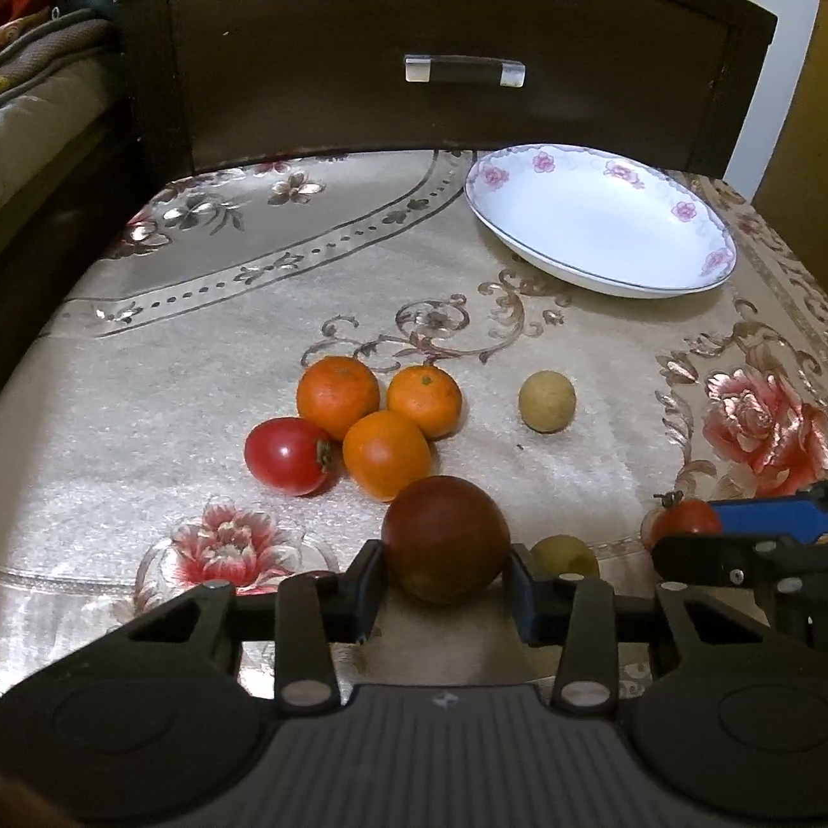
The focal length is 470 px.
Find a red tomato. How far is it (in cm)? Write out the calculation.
Pixel: (290, 452)
Edge pixels: (274, 488), (303, 419)
Size in the image = √((303 - 274)² + (488 - 419)²) = 75 px
True size ≈ 2.8 cm
Depth = focal length · true size / size in the image = 470 · 2.8 / 75 = 17.5 cm
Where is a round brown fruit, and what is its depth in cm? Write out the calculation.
Pixel: (446, 539)
Edge pixels: (415, 482), (471, 594)
Size in the image = √((471 - 415)² + (594 - 482)²) = 125 px
True size ≈ 3.7 cm
Depth = focal length · true size / size in the image = 470 · 3.7 / 125 = 13.9 cm
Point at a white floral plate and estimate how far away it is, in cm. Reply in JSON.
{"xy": [598, 220], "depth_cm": 29.5}
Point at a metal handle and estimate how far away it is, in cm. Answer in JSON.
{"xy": [421, 67], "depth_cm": 26.3}
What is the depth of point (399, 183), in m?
0.313
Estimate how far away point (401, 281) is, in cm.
25.4
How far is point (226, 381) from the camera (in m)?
0.207
